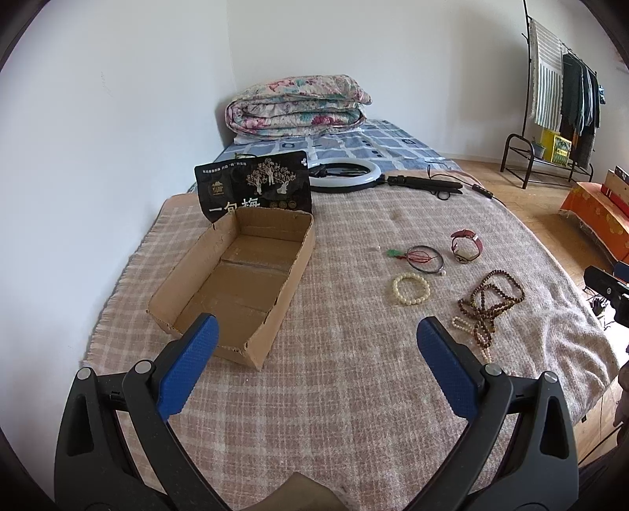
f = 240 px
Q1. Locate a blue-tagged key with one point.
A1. There isn't a blue-tagged key in this view.

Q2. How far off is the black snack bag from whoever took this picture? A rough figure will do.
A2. approximately 47 cm

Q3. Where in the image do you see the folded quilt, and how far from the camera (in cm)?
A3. <297, 105>, 107 cm

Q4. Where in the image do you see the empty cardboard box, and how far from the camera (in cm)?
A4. <236, 282>, 37 cm

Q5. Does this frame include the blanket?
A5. yep

